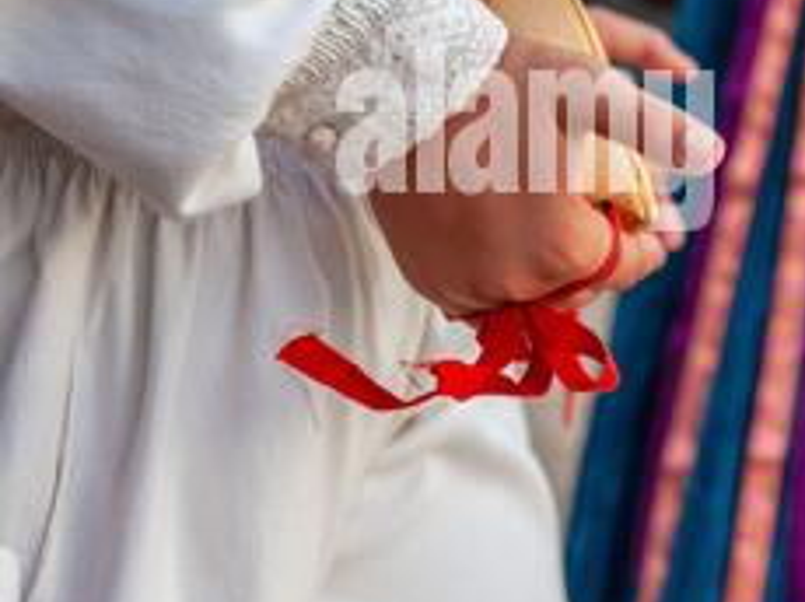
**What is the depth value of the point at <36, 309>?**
roughly 1.43 meters

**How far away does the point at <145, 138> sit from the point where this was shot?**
roughly 1.33 meters

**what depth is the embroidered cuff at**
roughly 1.36 meters

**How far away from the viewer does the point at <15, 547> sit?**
roughly 1.42 meters

